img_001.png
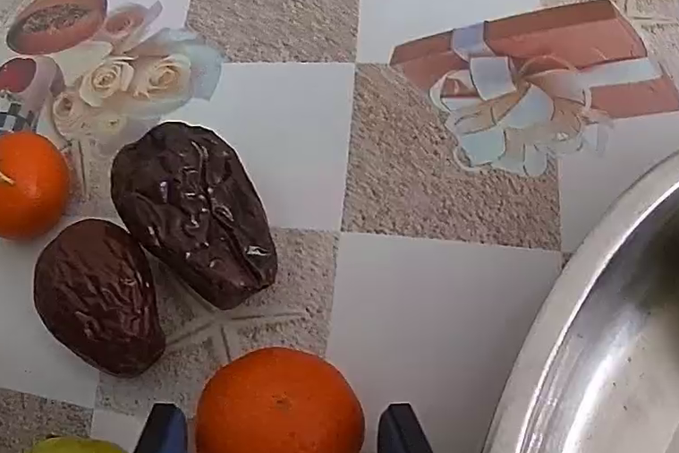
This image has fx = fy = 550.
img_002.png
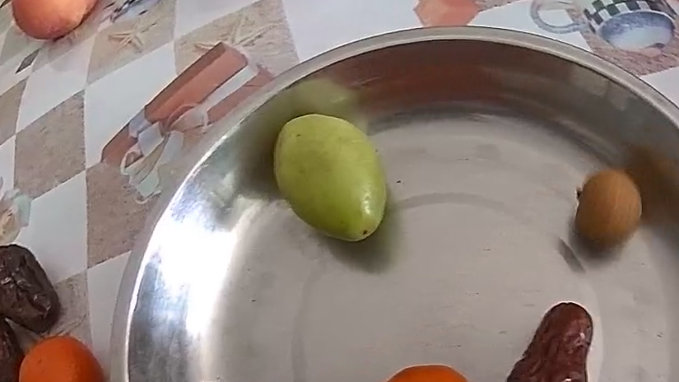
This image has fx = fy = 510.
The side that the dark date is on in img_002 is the right.
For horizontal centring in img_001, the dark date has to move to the right.
